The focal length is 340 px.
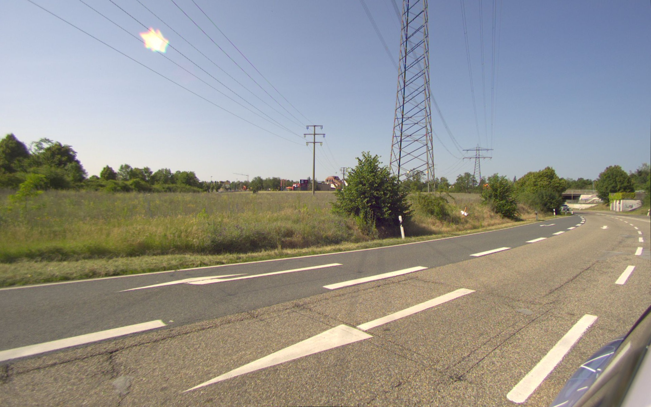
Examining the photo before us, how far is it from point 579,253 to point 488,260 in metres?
3.97

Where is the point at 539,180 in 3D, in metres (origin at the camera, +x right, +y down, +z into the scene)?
(41.04, -3.35, 63.16)

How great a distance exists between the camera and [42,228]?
1027 cm

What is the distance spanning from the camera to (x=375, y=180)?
17484mm

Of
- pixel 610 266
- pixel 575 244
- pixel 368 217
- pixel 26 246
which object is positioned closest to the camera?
pixel 26 246

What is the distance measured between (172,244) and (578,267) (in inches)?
427

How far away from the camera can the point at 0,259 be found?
7.28 metres

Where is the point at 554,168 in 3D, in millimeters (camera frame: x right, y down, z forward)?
(43680, -5706, 62902)

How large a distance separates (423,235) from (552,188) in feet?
161

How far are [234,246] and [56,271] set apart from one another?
4992 mm

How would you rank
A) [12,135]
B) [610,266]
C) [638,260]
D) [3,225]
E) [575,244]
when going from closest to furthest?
[610,266]
[638,260]
[3,225]
[575,244]
[12,135]

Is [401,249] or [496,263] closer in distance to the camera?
[496,263]

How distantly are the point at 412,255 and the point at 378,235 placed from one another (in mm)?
6343

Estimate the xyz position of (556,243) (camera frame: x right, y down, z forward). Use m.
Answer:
(9.40, 1.69, 13.41)

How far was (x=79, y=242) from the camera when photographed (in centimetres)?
857

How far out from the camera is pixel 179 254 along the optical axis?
929 cm

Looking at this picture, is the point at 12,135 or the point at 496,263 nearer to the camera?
the point at 496,263

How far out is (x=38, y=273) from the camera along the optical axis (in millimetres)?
6442

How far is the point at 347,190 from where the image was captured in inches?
704

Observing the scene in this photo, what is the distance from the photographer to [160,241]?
31.6 feet

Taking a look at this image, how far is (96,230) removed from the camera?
10.5m

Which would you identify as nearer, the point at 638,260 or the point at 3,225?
the point at 638,260

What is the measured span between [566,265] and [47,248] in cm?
1255
